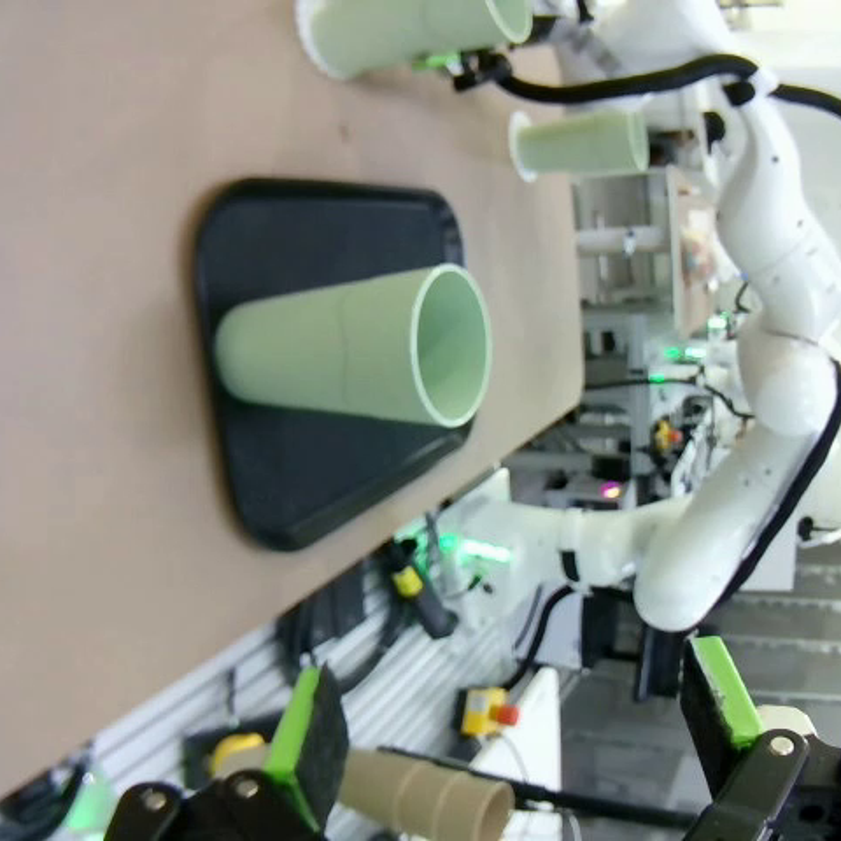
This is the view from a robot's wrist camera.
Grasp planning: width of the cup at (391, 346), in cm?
7 centimeters

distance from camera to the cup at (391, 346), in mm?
308 millimeters

